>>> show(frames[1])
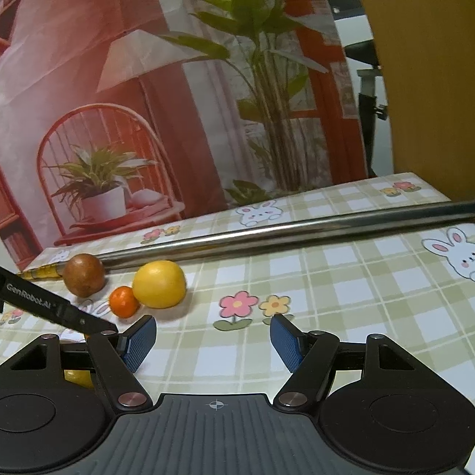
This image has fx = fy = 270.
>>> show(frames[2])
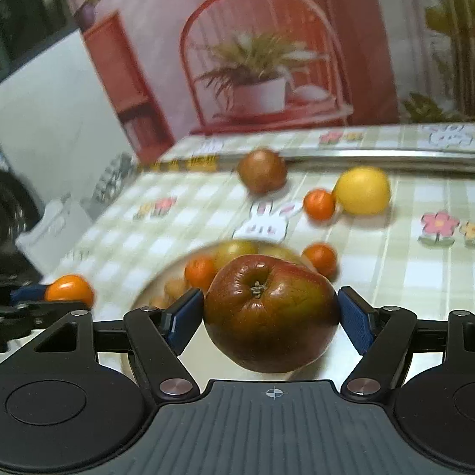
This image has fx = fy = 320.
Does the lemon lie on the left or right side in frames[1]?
Left.
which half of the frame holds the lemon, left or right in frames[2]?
Right.
